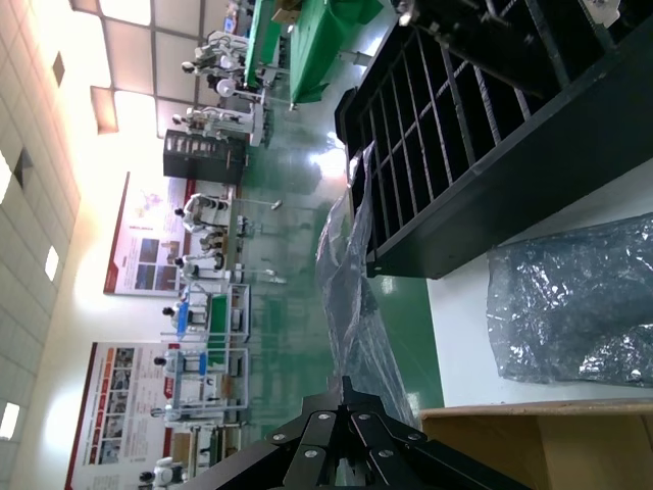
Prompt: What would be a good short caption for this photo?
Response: Robot gripper holding plastic in a lab

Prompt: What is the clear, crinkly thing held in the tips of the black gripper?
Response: A plastic bag

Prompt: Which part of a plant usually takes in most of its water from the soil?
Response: The roots usually take in most of a plant's water.

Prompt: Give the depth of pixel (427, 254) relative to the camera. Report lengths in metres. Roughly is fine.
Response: About 0.6 metres

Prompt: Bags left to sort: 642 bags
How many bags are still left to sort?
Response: There are 642 bags left to sort.

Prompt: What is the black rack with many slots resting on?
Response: The black rack is resting on a white surface.

